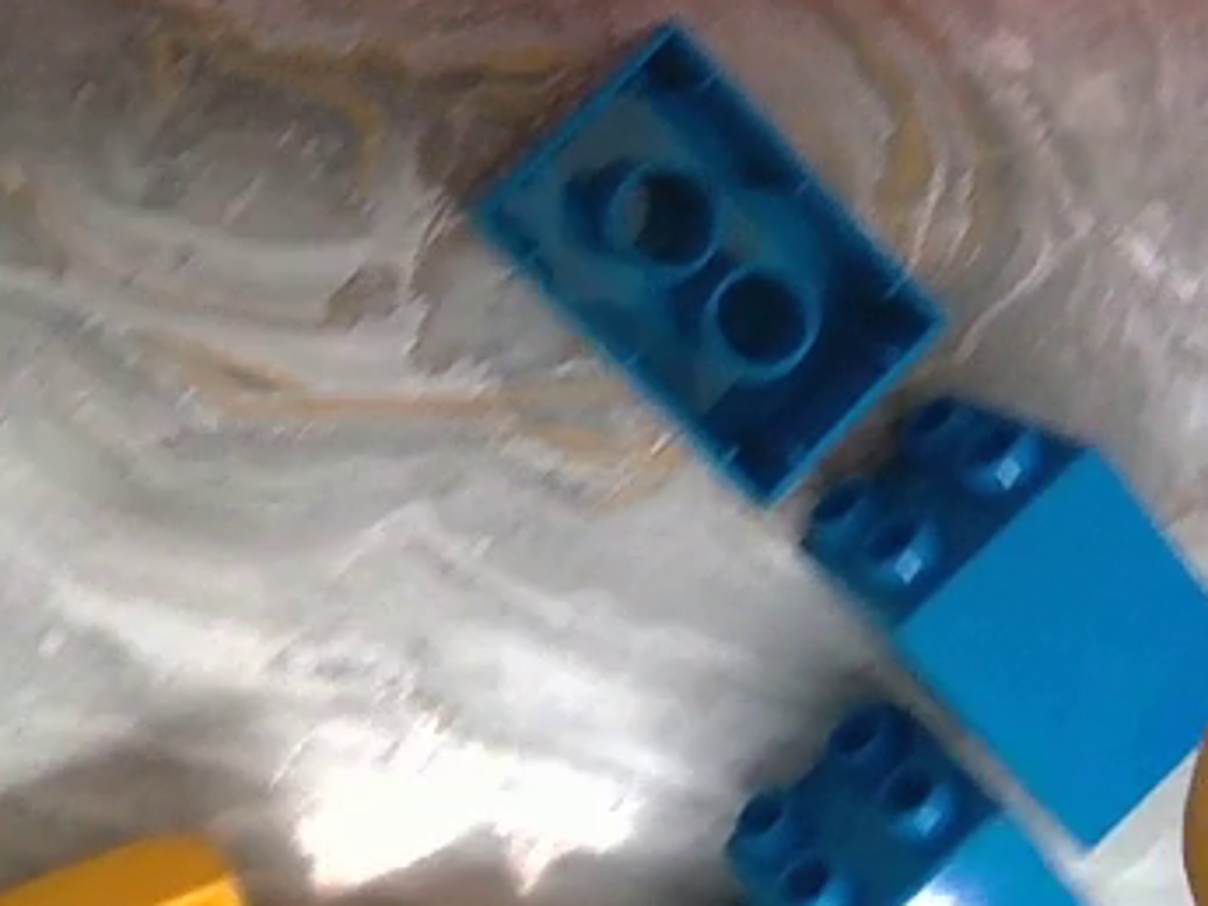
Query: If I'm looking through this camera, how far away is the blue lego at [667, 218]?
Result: Approximately 15 centimeters
